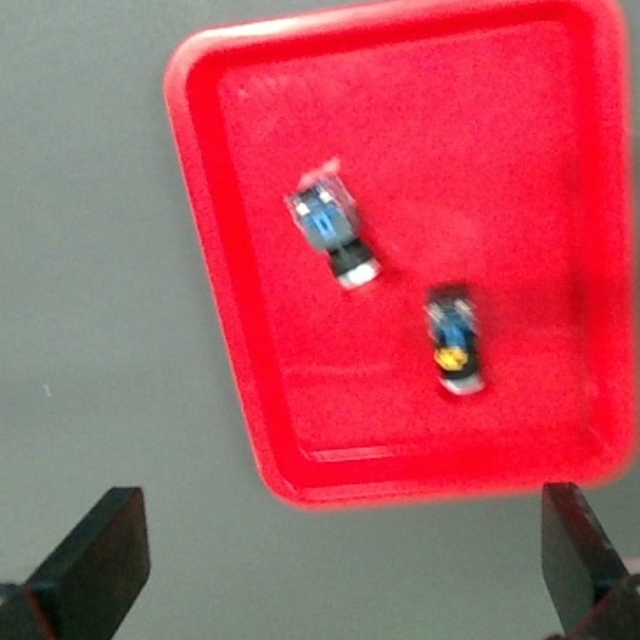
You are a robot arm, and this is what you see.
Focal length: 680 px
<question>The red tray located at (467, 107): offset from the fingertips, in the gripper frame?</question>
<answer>2.3 in to the right, then 5.5 in up, then 10.3 in forward</answer>
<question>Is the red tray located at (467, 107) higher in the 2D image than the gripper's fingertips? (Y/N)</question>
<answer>Y</answer>
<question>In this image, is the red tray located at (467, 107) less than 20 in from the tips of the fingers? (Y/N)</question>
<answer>Y</answer>
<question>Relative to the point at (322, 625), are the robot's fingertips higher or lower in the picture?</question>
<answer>higher</answer>
